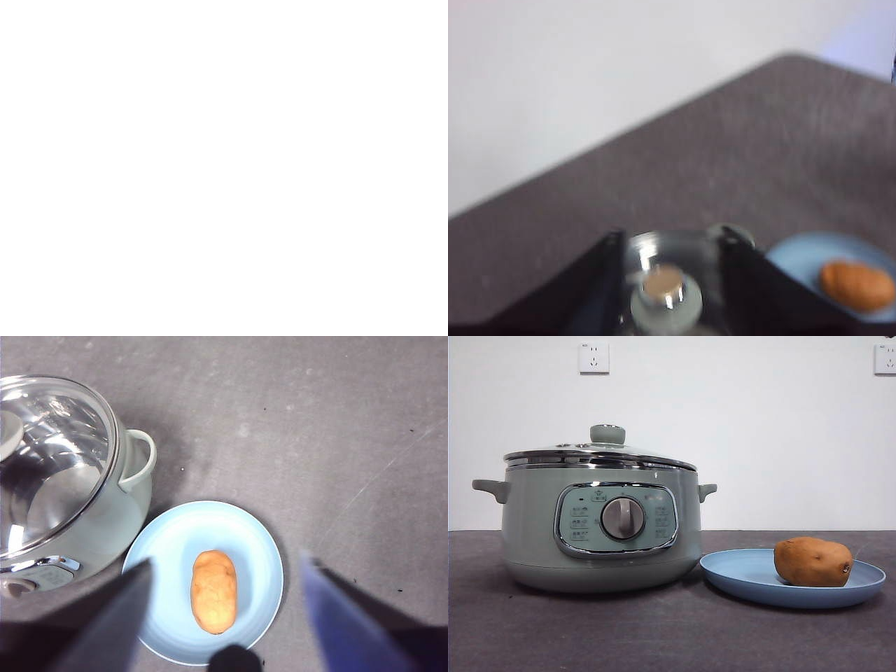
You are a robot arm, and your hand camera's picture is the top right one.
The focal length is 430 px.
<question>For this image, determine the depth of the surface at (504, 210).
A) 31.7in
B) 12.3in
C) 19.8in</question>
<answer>A</answer>
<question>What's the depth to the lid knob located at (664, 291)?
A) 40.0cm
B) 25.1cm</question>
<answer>A</answer>
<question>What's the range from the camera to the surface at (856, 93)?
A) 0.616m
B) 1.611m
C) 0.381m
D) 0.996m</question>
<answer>D</answer>
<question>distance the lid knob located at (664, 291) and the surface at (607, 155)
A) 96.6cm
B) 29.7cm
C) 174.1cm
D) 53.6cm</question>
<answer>D</answer>
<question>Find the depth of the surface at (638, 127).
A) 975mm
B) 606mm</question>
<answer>A</answer>
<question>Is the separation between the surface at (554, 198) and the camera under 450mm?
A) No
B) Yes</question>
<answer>A</answer>
